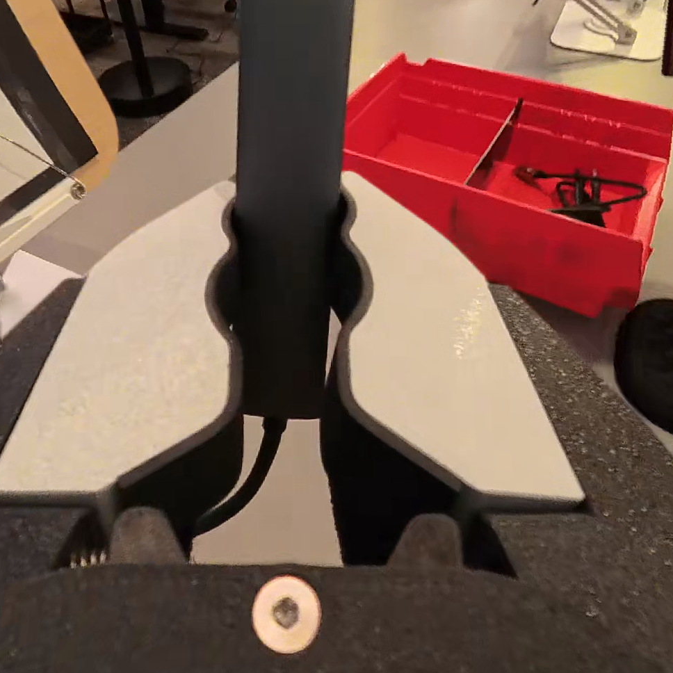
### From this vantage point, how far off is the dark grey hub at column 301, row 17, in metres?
The dark grey hub at column 301, row 17 sits about 0.089 metres away.

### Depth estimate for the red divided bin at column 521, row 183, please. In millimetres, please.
The red divided bin at column 521, row 183 sits about 606 millimetres away.

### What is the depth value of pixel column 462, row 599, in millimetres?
Its depth is about 58 millimetres.

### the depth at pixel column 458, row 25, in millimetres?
Pixel column 458, row 25 sits about 938 millimetres away.

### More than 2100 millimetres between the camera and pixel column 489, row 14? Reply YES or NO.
NO.

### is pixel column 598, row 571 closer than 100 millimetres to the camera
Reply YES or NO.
YES.

